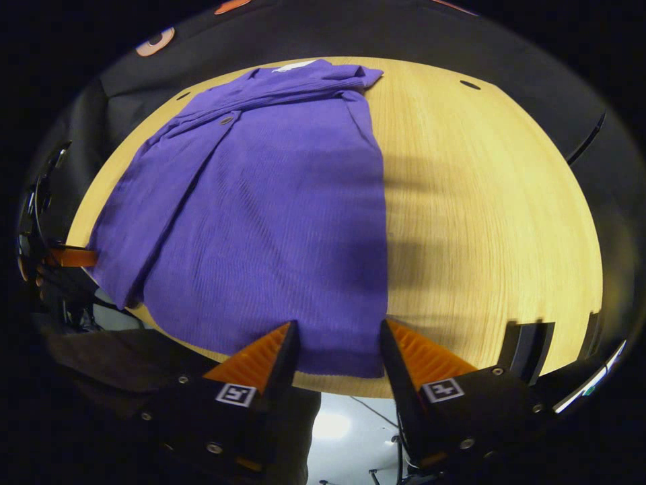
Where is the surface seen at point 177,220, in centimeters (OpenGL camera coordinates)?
(-14.3, 2.5, -17.7)

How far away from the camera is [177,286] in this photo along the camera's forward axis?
0.496ft

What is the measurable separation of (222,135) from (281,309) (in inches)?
9.41

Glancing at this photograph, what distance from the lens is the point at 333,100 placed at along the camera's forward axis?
0.753 ft

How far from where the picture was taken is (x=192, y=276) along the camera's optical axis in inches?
6.01

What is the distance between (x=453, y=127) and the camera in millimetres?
203

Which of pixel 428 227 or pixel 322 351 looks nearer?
pixel 322 351

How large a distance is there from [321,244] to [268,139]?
15.2 centimetres

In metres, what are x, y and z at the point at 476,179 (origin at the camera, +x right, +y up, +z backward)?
(0.150, 0.072, -0.166)

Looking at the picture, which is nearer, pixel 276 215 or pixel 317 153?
pixel 276 215

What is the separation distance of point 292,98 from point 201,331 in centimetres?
31.6

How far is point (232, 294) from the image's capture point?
0.475 ft

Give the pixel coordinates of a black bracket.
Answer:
(526, 360)

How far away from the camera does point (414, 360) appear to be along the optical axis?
87mm

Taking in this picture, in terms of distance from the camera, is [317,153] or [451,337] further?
[317,153]

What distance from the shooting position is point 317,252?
0.149m

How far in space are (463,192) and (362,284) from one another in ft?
0.434

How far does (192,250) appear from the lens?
16.2 centimetres
